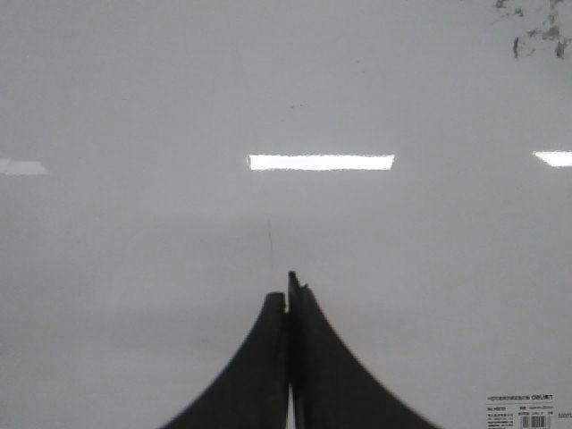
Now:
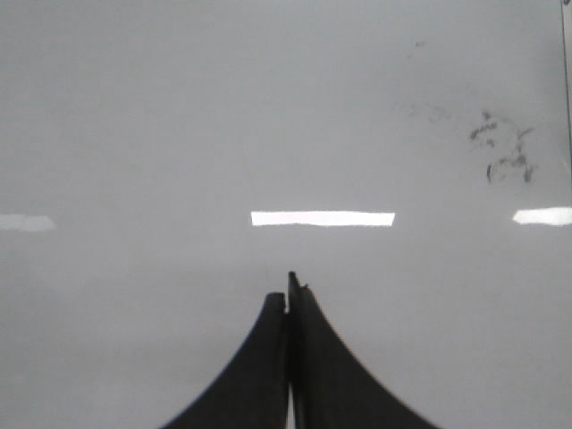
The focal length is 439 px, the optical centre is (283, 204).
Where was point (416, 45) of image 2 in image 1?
out of view
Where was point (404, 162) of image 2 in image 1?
[418, 35]
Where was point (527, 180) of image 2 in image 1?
[560, 56]
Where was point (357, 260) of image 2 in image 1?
[361, 151]
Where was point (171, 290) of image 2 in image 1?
[149, 187]
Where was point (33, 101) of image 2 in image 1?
out of view
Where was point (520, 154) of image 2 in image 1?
[553, 25]
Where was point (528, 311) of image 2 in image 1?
[554, 204]
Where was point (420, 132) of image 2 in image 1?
[437, 0]
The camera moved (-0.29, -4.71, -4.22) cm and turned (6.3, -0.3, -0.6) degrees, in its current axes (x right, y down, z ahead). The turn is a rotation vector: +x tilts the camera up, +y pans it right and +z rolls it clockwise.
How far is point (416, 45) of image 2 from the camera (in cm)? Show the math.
In image 1: out of view, so can't triangulate
Depth ≈ 37.6 cm
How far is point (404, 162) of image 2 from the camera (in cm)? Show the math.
In image 1: (418, 35)
Lens distortion: small
Corrected for the turn = (418, 35) rotated by (-6.3, 0.3, 0.6) degrees = (417, 90)
Disparity in y = 90 - 162 = -72 px
Pixels from centre = 90 - 204 = -114 px
Depth = (focal length * move down - pixels from centre * move ahead) / disparity = (439 * (-4.71) - (-114) * (-4.22)) / (-72) = (-2067.69 - 481.08) / (-72) = -2548.77 / (-72) = 35.4 cm
